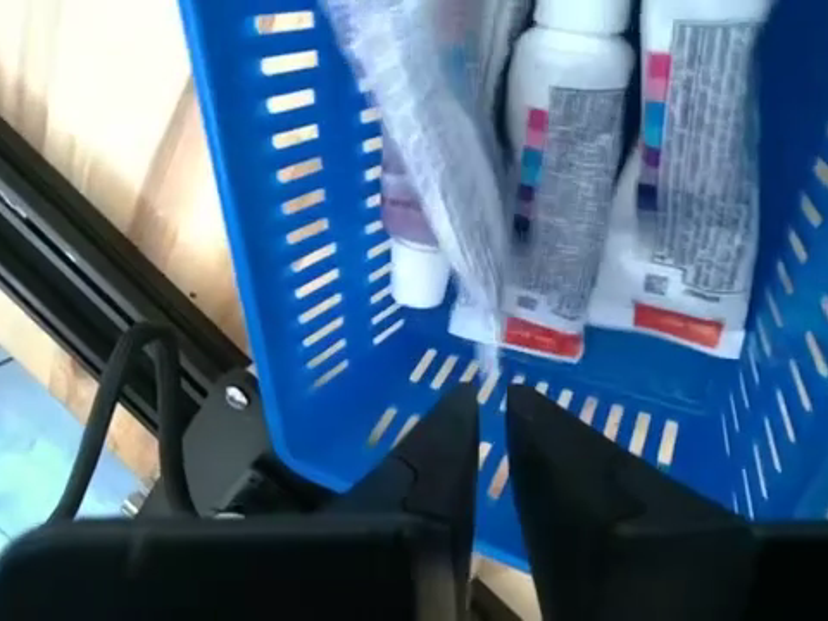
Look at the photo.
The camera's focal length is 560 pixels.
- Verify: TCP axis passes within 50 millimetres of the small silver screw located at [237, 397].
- no
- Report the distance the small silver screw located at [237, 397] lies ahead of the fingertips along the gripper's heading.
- 3.7 inches
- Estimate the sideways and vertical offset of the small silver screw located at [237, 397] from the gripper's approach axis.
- 3.5 inches left, then 1.9 inches down
